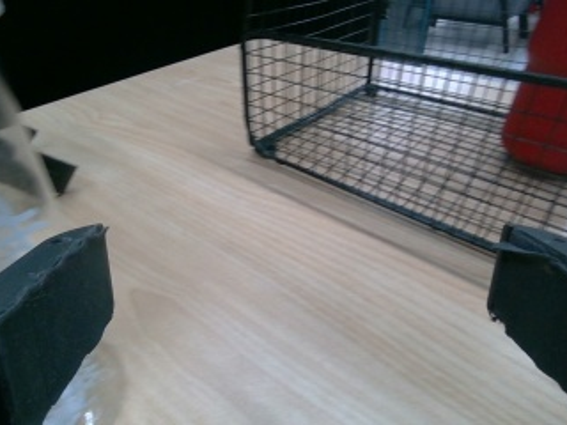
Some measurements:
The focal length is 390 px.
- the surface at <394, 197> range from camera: 276 millimeters.
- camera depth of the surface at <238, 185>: 293 millimeters.
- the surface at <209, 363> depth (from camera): 175 millimeters.
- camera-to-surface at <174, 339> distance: 185 millimeters.
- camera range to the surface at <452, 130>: 366 millimeters.
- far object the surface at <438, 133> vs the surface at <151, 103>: The surface at <151, 103>.
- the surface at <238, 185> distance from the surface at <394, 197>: 114 millimeters.
